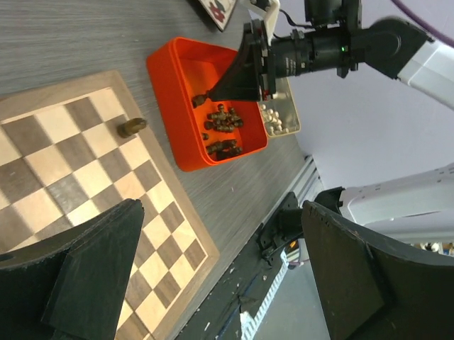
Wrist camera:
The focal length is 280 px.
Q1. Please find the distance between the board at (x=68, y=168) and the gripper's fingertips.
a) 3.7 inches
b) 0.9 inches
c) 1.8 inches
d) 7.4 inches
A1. d

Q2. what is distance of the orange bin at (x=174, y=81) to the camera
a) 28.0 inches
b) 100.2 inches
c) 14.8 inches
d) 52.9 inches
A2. c

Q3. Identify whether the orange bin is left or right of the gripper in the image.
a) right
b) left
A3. b

